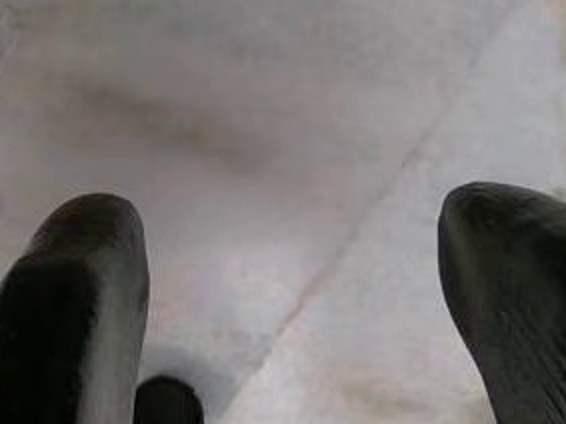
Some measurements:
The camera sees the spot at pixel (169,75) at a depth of 66 cm.
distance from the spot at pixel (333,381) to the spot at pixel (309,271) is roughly 9 cm
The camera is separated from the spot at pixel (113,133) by 65 cm.
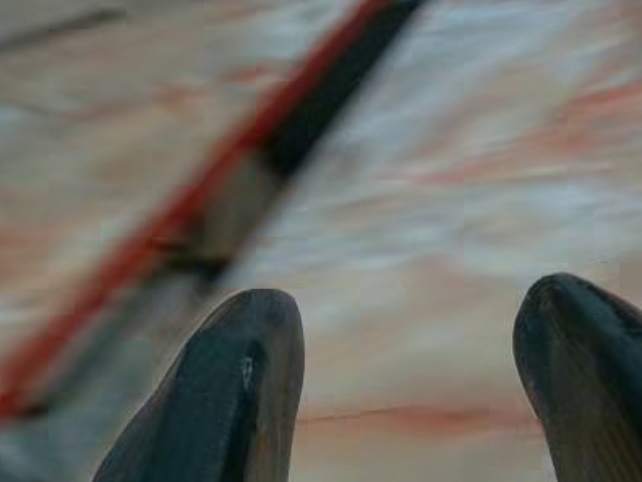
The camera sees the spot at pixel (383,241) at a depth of 28 cm.
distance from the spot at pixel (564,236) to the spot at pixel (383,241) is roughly 7 cm
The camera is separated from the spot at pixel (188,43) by 87 cm.
